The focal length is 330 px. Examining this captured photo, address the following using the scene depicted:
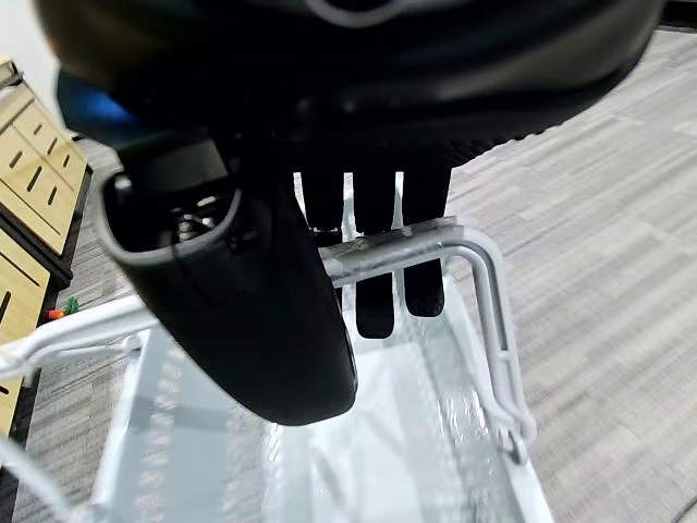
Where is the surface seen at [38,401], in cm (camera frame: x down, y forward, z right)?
(38.4, 97.0, -92.0)

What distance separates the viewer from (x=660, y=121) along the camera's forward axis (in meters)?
1.24

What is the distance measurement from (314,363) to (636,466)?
733 mm

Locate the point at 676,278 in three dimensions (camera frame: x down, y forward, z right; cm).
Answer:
(1.3, 76.4, 77.4)

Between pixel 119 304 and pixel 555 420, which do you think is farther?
pixel 555 420

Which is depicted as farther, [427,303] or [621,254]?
[621,254]

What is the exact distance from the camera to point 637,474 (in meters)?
0.53

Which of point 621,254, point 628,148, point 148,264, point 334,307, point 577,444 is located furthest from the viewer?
point 628,148

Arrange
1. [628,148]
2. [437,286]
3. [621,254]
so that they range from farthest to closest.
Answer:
[628,148] → [621,254] → [437,286]

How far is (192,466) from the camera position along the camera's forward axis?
11.34 inches

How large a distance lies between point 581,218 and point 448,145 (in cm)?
113.7

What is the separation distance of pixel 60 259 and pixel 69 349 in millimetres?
1721

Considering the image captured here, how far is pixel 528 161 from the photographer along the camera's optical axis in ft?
4.09

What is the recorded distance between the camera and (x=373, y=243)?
0.312 ft

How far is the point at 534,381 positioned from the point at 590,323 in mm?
207

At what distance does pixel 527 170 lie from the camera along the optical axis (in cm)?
120.8

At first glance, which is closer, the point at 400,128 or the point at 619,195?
the point at 400,128

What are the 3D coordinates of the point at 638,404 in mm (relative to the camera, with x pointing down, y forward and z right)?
(244, 602, 538)

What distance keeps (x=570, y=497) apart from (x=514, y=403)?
589mm

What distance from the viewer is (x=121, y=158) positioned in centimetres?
5.7

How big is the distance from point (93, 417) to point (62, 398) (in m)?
0.16

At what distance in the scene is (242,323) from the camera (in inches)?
2.54

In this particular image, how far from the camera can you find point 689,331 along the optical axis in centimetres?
66.9
